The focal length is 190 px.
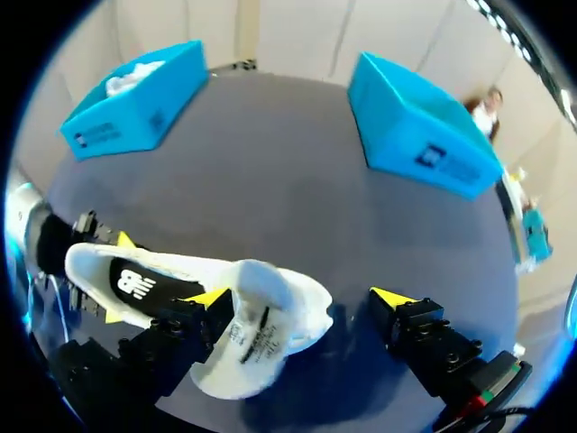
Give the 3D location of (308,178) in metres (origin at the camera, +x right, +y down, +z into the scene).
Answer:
(0.011, -0.067, 0.288)

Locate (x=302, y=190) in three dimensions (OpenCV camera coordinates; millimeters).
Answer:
(1, -46, 277)

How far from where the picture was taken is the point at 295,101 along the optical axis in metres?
0.372

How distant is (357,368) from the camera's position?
0.614 ft

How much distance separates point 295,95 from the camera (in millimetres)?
385

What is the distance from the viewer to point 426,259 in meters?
0.268

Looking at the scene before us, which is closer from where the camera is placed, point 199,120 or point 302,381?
point 302,381

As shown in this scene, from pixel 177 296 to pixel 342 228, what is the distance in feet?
0.743

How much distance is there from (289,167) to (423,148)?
230 mm

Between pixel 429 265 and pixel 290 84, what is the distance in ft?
1.716

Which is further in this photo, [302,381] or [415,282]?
[415,282]

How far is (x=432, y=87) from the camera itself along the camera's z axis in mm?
354

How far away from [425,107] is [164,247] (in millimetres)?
744

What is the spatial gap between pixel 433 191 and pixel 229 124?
440 mm

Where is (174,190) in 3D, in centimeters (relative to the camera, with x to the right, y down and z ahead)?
(-19.5, -4.8, 24.2)

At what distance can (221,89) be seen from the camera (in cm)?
36.3

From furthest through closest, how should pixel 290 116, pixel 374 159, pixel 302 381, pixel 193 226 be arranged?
pixel 290 116
pixel 374 159
pixel 193 226
pixel 302 381

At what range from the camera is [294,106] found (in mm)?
362

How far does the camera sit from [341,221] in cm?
26.8

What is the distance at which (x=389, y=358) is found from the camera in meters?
0.196

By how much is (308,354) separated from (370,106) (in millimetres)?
416

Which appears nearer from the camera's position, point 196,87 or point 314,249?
point 314,249

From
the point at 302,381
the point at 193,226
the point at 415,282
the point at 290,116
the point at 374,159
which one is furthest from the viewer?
the point at 290,116
